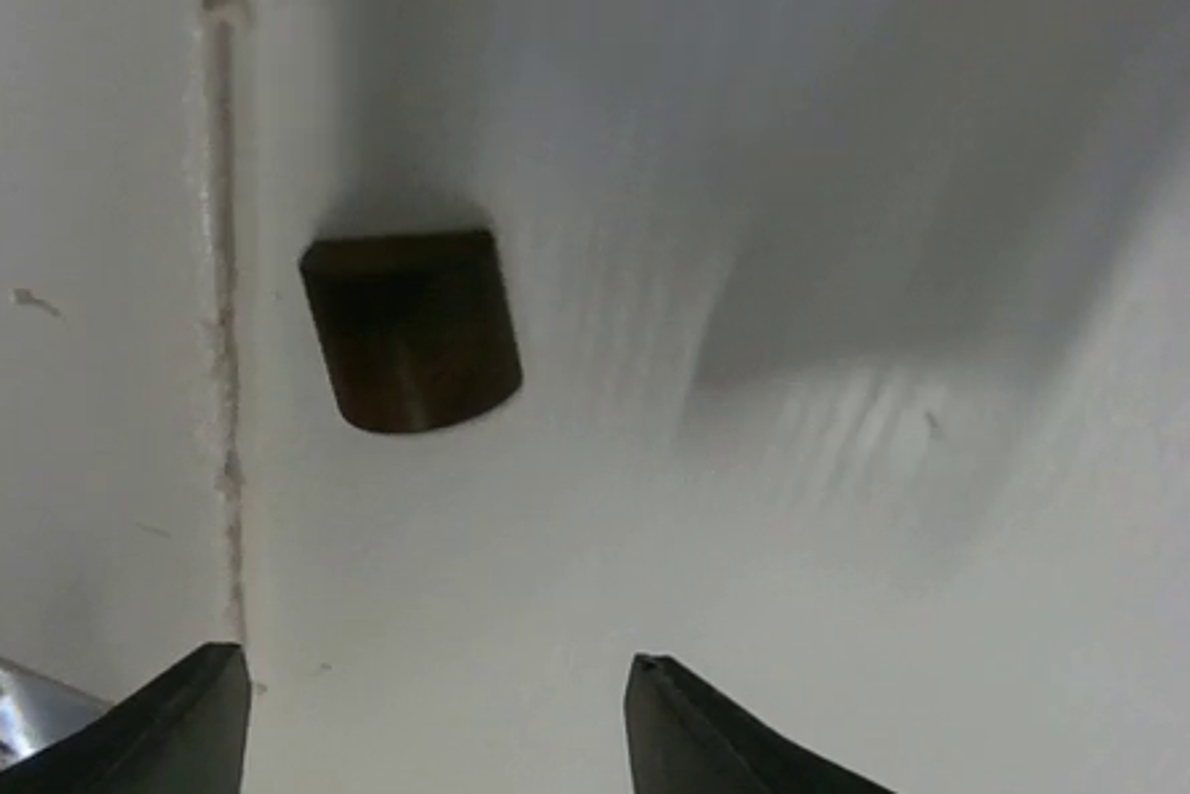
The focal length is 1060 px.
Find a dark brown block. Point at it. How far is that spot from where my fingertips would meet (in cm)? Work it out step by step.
Where the fingertips would meet: pixel (427, 679), depth ≈ 14.9 cm
Dark brown block: pixel (410, 330), depth ≈ 16.8 cm
Ahead = object depth − fingertip depth = 16.8 − 14.9 = 1.9 cm
Right of the fingertips ≈ -0.3 cm
Down from the fingertips ≈ -5.3 cm
Distance = √(ahead² + right² + down²) = √(1.9² + (-0.3)² + (-5.3)²) = 5.6 cm
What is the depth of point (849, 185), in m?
0.143
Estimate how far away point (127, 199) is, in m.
0.185
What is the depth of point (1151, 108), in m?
0.125
